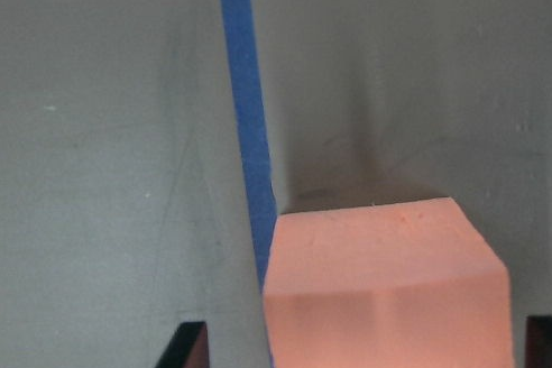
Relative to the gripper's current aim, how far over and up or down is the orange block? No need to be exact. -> Right: 4 millimeters; up: 20 millimeters.
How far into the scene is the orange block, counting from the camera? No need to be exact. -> 125 millimeters.
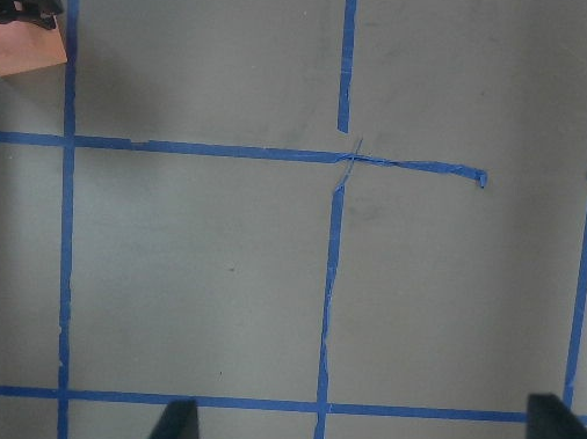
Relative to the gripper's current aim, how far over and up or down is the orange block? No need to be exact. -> Left: 246 millimeters; up: 161 millimeters.
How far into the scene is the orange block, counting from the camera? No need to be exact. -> 414 millimeters.
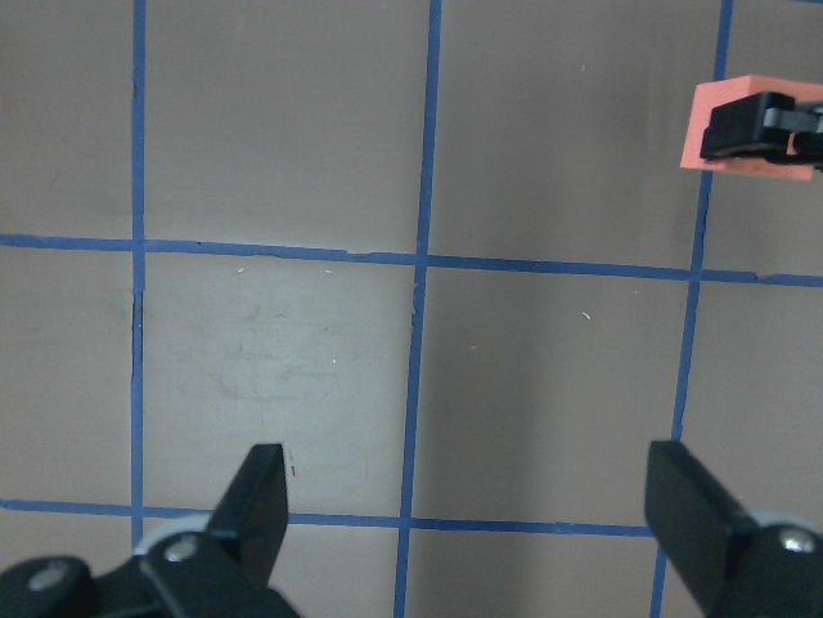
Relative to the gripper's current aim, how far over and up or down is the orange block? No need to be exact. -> Right: 180 millimeters; up: 129 millimeters.
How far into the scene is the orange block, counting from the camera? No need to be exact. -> 404 millimeters.
